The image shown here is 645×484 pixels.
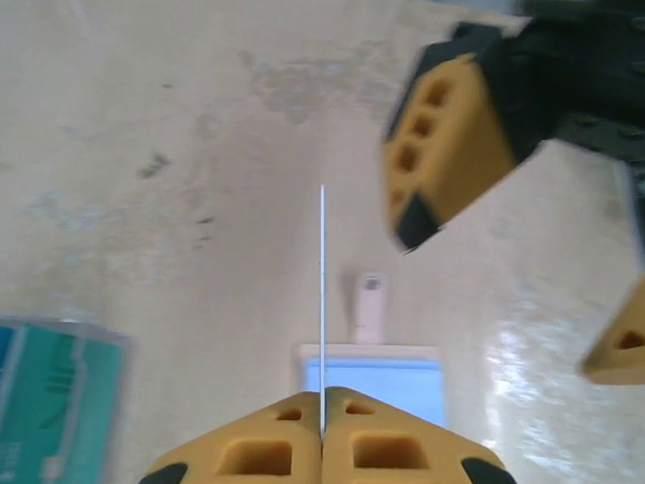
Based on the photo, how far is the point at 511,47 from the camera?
0.151m

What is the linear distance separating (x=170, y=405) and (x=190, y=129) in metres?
0.246

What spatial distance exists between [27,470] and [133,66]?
1.207 ft

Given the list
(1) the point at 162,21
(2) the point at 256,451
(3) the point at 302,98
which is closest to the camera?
(2) the point at 256,451

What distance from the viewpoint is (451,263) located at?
1.194 ft

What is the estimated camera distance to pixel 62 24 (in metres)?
0.458

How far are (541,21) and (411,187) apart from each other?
0.221 ft

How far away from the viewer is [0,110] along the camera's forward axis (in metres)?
0.395

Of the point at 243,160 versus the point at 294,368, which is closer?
the point at 294,368

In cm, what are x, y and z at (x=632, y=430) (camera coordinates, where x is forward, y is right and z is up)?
(31.2, 22.3, -13.6)

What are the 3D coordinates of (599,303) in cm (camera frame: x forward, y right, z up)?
(35.9, 22.9, -5.1)

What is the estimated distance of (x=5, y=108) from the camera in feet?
1.301

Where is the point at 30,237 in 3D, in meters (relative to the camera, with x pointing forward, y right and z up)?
(0.337, -0.230, 0.004)

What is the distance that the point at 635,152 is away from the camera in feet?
0.485

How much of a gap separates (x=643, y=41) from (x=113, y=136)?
39.3 centimetres

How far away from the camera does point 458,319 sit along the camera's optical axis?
34.1cm

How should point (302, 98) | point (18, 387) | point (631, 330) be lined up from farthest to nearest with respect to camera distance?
point (302, 98)
point (18, 387)
point (631, 330)

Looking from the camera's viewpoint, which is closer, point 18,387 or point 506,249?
point 18,387

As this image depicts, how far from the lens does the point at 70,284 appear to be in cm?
32.2

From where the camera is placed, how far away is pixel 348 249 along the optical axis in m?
0.361

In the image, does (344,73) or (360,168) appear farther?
(344,73)

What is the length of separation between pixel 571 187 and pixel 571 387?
19.4cm

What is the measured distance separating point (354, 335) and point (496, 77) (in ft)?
0.723
